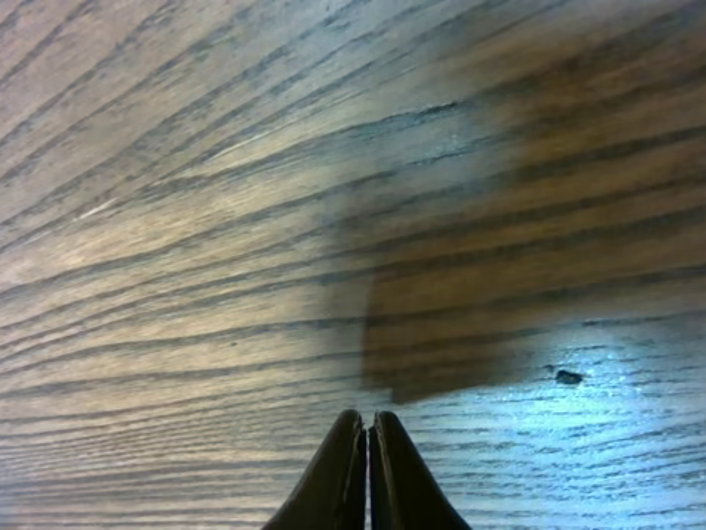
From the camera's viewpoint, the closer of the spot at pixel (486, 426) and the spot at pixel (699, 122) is the spot at pixel (699, 122).
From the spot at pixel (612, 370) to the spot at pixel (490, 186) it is 1.6 inches.
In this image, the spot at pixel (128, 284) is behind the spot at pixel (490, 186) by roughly 1.4 inches.
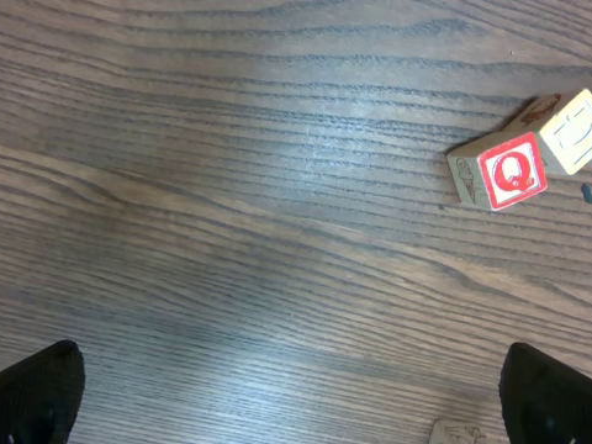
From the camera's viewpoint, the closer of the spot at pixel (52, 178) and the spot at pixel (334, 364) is the spot at pixel (52, 178).
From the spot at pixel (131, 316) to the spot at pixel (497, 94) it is 9.1 inches.
